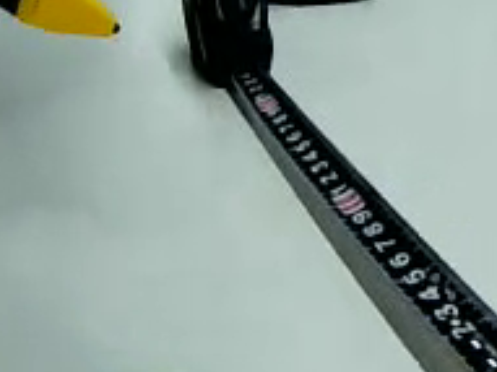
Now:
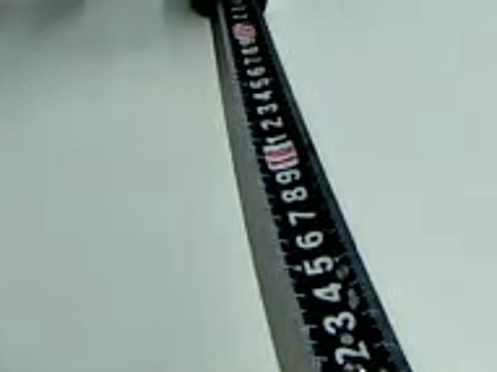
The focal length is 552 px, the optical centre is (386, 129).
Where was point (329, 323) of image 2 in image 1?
[438, 314]
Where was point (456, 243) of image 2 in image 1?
[495, 242]
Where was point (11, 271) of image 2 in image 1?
[132, 335]
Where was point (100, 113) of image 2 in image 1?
[156, 185]
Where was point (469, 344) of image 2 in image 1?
out of view
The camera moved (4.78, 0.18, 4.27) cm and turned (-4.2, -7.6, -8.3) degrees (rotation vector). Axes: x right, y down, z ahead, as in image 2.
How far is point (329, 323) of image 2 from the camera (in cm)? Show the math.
Same point in image 1: (438, 314)
Lens distortion: too large to triangulate
Estimated depth ≈ 13.7 cm
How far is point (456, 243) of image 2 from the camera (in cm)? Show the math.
Same point in image 1: (495, 242)
Lens distortion: small
Corrected for the turn = (495, 242) rotated by (4.2, 7.6, 8.3) degrees = (556, 224)
Parallax in x = 556 − 456 = 100 px
Pixels from centre = 556 − 386 = 170 px
Depth = (focal length × move right − pixels from centre × move ahead) ÷ parallax = (552 × 4.78 − 170 × 4.27) ÷ 100 = (2638.56 − 725.9) ÷ 100 = 1912.66 ÷ 100 = 19.1 cm
